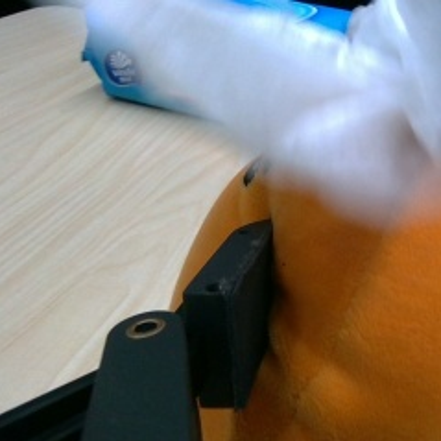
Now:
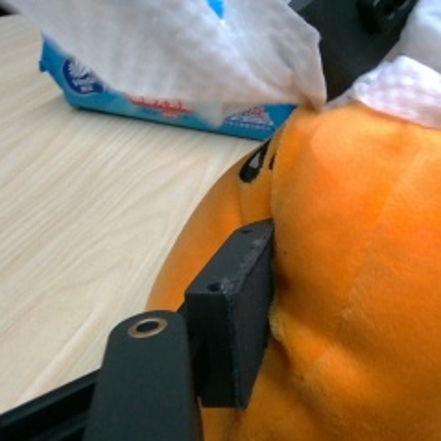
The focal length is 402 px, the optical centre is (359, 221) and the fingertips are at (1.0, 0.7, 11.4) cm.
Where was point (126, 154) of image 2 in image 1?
[160, 144]
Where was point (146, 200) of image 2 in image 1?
[180, 189]
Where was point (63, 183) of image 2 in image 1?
[101, 169]
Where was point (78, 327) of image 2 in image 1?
[117, 306]
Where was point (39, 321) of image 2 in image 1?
[80, 299]
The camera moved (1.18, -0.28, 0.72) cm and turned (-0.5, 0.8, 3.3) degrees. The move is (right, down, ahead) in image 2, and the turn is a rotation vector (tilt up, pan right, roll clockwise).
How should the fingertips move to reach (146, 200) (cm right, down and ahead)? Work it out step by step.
Same point in image 1: (180, 189)
Lens distortion: small
Without the rotation = (180, 189) rotated by (0.5, -0.8, -3.3) degrees = (171, 196)
Disparity in x = 171 - 146 = 25 px
Pixels from centre = 171 - 359 = -188 px
Depth = (focal length * move right - pixels from centre * move ahead) / disparity = (402 * 1.18 - (-188) * 0.72) / 25 = (474.36 - (-135.36)) / 25 = 609.72 / 25 = 24.4 cm
Right of the camera = (x - centre x) * depth / focal length = (146 - 359) * 24.4 / 402 = -12.9 cm
Down from the camera = (y - centre y) * depth / focal length = (200 - 221) * 24.4 / 402 = -1.3 cm
From the fingertips = (right, down, depth) - fingertips = (-12.9, -1.3, 24.4) - (1.0, 0.7, 11.4) = (-13.9, -2.0, 13.0) cm
Between the fingers? no
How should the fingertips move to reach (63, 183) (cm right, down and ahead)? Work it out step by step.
Same point in image 1: (101, 169)
Lens distortion: small
Without the rotation = (101, 169) rotated by (0.5, -0.8, -3.3) degrees = (90, 180)
Disparity in x = 90 - 63 = 27 px
Pixels from centre = 90 - 359 = -269 px
Depth = (focal length * move right - pixels from centre * move ahead) / disparity = (402 * 1.18 - (-269) * 0.72) / 27 = (474.36 - (-193.68)) / 27 = 668.04 / 27 = 24.7 cm
Right of the camera ~ -18.4 cm
Down from the camera ~ -2.4 cm
From the fingertips = (right, down, depth) - fingertips = (-18.4, -2.4, 24.7) - (1.0, 0.7, 11.4) = (-19.4, -3.1, 13.3) cm
Between the fingers? no
